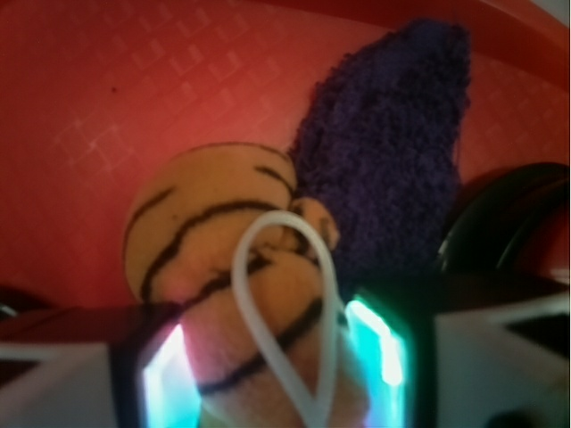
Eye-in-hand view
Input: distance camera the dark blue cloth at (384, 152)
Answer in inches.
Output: 2.7 in.
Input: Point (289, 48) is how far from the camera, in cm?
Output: 8.4 cm.
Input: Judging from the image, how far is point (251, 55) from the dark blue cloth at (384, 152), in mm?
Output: 48 mm.
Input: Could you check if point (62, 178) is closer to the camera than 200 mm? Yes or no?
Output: Yes.
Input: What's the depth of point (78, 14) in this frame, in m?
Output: 0.081 m.
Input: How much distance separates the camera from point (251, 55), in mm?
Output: 84 mm.
